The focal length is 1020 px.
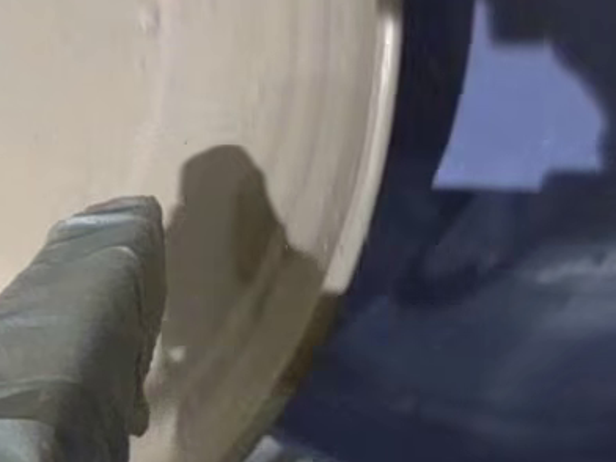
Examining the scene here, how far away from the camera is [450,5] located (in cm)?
17.2

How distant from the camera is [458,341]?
0.594 ft

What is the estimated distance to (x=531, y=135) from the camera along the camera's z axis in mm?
176

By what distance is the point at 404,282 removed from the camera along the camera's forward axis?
0.595 ft

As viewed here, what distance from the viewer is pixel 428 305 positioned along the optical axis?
0.181 m

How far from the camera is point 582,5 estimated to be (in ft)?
0.556

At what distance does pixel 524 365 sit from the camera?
0.180 m
